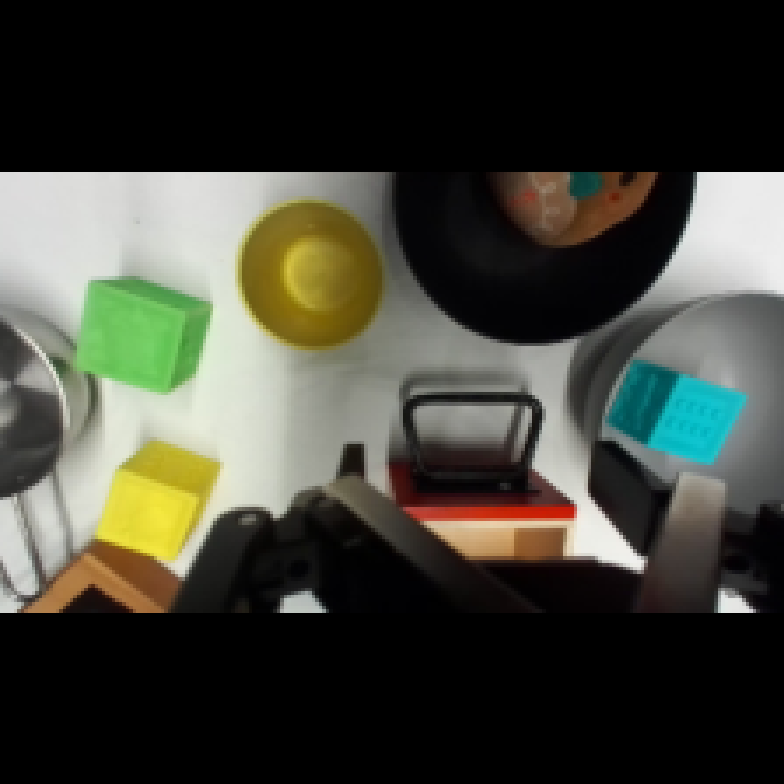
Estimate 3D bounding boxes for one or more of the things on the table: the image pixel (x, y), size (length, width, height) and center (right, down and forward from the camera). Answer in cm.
green block: [138, 334]; [6.3, 6.3, 5.2]; [-16.1, -4.0, 28.8] cm
yellow block: [159, 498]; [6.4, 6.1, 5.2]; [-16.8, 7.9, 31.7] cm
yellow bowl: [309, 274]; [8.3, 8.2, 6.9]; [-4.9, -7.6, 27.9] cm

